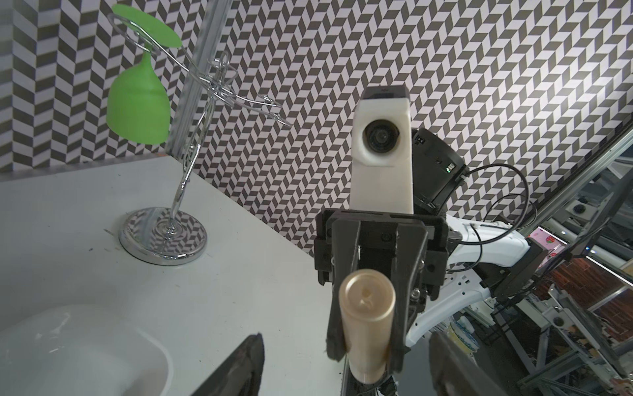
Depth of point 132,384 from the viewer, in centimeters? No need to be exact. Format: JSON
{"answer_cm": 30}
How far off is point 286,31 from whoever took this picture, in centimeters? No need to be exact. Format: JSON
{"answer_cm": 58}
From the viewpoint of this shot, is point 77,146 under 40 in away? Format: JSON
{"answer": true}
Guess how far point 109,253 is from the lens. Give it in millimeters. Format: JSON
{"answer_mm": 395}
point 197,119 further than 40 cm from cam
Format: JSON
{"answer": true}
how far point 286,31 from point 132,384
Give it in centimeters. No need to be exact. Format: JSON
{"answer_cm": 74}
